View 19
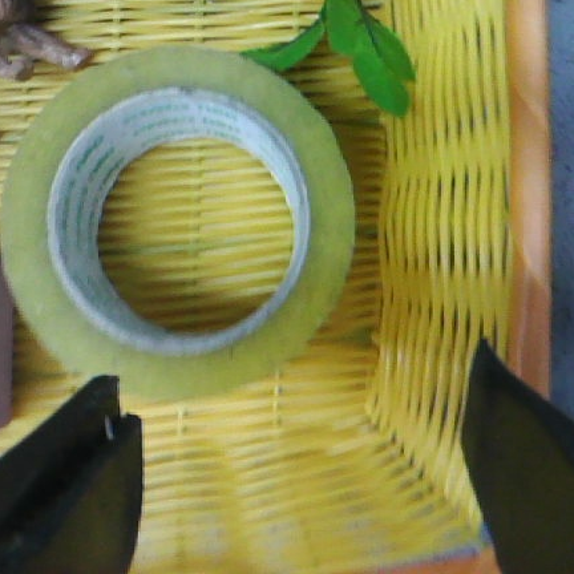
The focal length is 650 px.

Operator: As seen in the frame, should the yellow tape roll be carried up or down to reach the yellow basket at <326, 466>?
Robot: down
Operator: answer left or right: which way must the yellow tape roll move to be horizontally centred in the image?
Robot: right
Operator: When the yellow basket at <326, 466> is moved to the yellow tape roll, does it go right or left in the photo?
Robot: left
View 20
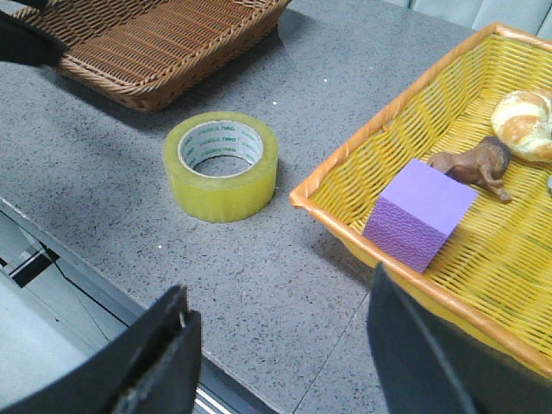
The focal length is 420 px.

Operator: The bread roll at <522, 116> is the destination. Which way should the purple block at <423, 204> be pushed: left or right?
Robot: right
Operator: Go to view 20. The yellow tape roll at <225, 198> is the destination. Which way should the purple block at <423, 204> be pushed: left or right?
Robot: left
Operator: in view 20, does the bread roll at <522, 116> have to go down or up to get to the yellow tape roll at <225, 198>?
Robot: down
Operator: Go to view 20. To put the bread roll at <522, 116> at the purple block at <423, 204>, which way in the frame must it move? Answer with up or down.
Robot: down
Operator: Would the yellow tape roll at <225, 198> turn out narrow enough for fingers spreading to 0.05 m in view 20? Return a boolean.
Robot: false
